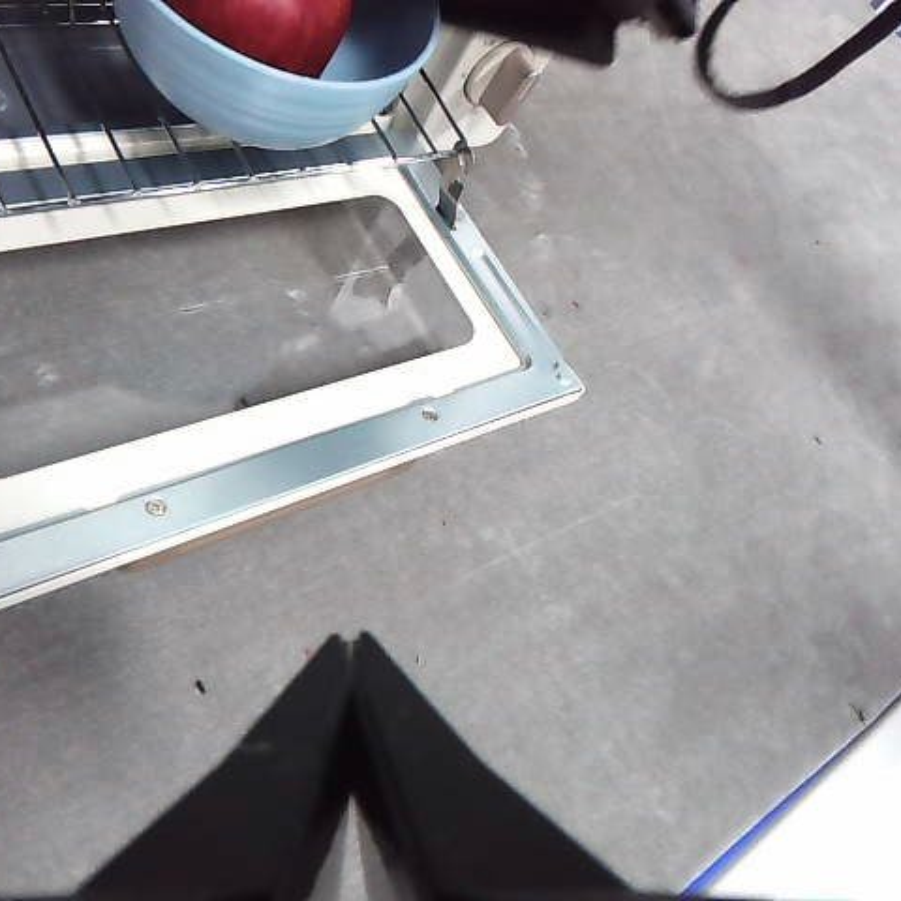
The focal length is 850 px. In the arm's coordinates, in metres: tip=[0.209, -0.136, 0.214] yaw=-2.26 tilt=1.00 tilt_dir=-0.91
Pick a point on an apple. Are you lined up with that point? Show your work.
Apple: at (293, 36)
Going straight down, the gripper lands at: (162, 876)
Offset right in the picture ≈ -0.006 m (measured in the arm's xy plane; from this camera angle, the point appears right of the landing spot)
Offset up in the picture ≈ 0.244 m
Picture right, in the arm's axes = (cos(yaw), sin(yaw)) = (cos(-2.26), sin(-2.26)) = (-0.636, -0.772)
Picture up, in the arm's axes = (-sin(yaw), cos(yaw)) = (0.772, -0.636)
Move = offset right * picture right + offset up * picture up = -0.006 * (-0.636, -0.772) + 0.244 * (0.772, -0.636) = (0.192, -0.151) m
Goal = tip + move = (0.209, -0.136) + (0.192, -0.151) = (0.401, -0.287) m
Length of the move = sqrt(0.192^2 + (-0.151)^2) = 0.244 m
Lined up (within 0.02 m)? 0.244 >= 0.02, so no
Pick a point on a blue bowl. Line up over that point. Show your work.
Blue bowl: at (244, 98)
Going straight down, the gripper lands at: (162, 876)
Offset right in the picture ≈ -0.019 m (measured in the arm's xy plane; from this camera angle, the point appears right of the landing spot)
Offset up in the picture ≈ 0.206 m
Picture right, in the arm's axes = (cos(yaw), sin(yaw)) = (cos(-2.26), sin(-2.26)) = (-0.636, -0.772)
Picture up, in the arm's axes = (-sin(yaw), cos(yaw)) = (0.772, -0.636)
Move = offset right * picture right + offset up * picture up = -0.019 * (-0.636, -0.772) + 0.206 * (0.772, -0.636) = (0.171, -0.116) m
Goal = tip + move = (0.209, -0.136) + (0.171, -0.116) = (0.380, -0.252) m
Length of the move = sqrt(0.171^2 + (-0.116)^2) = 0.207 m
Lined up before the move (within 0.02 m)? 0.207 >= 0.02, so no
